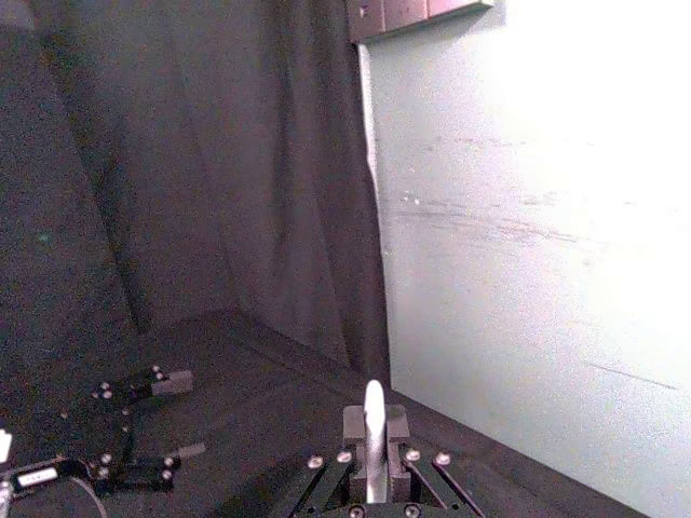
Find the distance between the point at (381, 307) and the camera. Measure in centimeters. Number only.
91.8

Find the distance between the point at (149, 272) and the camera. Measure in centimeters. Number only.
77.5

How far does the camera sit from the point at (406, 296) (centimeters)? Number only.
90.1

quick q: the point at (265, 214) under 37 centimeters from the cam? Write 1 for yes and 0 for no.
0

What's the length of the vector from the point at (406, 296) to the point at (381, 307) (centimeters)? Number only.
5.9

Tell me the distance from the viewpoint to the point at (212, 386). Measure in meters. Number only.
0.588

